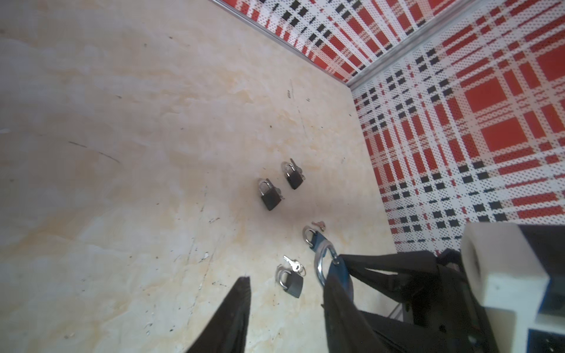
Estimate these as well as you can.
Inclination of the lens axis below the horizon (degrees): 45
